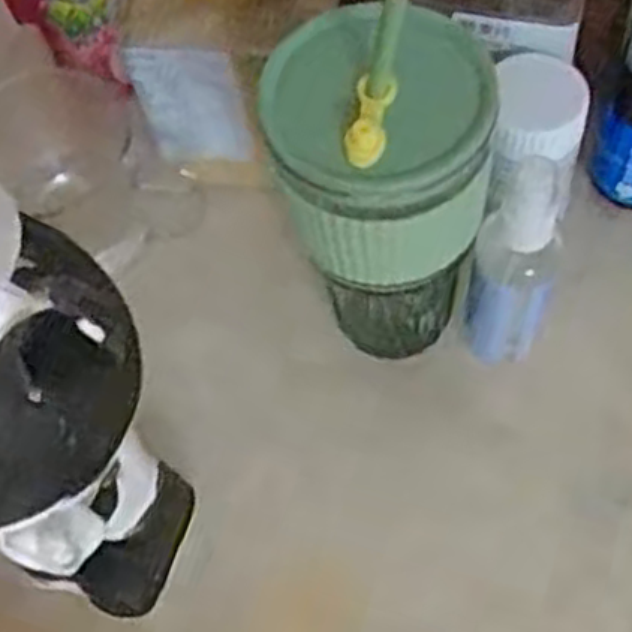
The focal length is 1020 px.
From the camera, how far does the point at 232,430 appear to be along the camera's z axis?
479mm

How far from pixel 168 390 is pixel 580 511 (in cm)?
19.6

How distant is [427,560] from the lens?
44.7cm

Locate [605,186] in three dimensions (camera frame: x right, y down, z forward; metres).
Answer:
(0.151, -0.067, 0.519)

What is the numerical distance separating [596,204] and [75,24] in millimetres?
290

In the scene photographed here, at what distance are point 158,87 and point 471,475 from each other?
23.2 centimetres

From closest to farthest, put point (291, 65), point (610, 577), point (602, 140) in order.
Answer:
point (291, 65) → point (610, 577) → point (602, 140)

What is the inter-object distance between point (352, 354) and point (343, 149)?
0.16 metres

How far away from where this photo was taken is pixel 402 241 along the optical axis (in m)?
0.38

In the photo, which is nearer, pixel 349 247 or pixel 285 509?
pixel 349 247

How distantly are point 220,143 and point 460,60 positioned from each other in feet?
0.51

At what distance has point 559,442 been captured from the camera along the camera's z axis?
0.46m

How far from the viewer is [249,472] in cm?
47.1

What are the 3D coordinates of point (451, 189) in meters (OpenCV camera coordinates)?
(0.049, -0.046, 0.365)

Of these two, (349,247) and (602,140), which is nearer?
(349,247)

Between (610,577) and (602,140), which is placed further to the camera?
(602,140)

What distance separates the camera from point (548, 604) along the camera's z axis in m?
0.43

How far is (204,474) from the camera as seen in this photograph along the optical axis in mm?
473

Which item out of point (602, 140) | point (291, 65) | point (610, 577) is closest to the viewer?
point (291, 65)

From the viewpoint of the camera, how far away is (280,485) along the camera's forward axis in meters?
0.47

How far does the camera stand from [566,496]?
0.45 meters

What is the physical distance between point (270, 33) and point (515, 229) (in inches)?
5.52

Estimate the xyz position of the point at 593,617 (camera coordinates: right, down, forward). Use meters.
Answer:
(0.117, 0.126, 0.428)
